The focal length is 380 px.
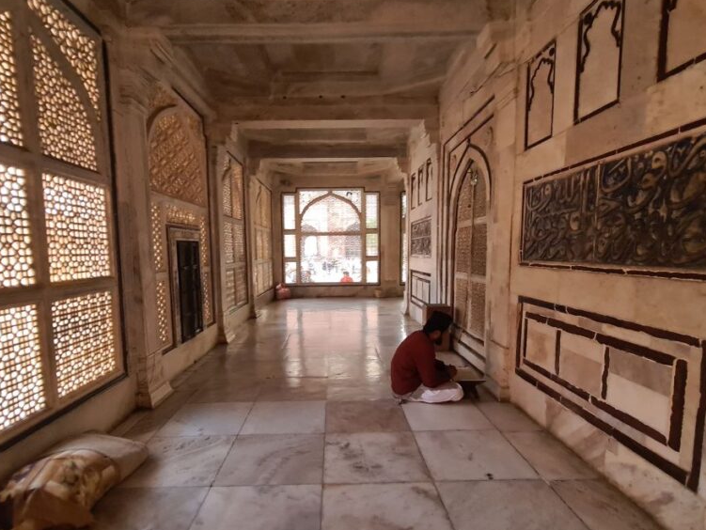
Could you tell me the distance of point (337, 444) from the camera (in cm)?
260

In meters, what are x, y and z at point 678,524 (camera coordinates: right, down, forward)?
(1.47, 1.19, 1.73)

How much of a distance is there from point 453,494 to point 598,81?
253 centimetres

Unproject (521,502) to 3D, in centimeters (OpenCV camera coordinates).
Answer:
(89, 127, 199)

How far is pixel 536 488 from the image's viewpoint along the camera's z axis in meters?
2.12

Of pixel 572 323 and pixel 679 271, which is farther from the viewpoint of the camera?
pixel 572 323

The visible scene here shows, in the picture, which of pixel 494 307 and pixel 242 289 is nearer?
pixel 494 307

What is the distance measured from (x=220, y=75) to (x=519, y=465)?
5358mm

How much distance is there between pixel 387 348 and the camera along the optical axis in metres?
5.33

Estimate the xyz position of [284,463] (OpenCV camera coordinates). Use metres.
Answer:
(-0.44, 1.27, 2.33)

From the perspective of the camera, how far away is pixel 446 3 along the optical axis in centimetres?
336

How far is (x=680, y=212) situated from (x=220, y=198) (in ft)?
17.1

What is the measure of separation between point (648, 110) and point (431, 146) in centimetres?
416

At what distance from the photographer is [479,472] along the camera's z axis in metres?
2.27

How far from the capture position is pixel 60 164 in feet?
8.08

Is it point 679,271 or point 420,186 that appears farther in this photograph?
point 420,186

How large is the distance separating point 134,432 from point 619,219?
139 inches

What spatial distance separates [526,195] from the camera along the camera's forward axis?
10.4 ft

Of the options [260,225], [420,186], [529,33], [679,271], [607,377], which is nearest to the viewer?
[679,271]

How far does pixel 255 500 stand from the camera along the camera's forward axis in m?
1.97

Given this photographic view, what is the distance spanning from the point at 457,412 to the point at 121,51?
409 centimetres

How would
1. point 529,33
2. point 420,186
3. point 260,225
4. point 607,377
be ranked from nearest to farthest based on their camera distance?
point 607,377 → point 529,33 → point 420,186 → point 260,225

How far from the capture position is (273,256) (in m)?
11.0
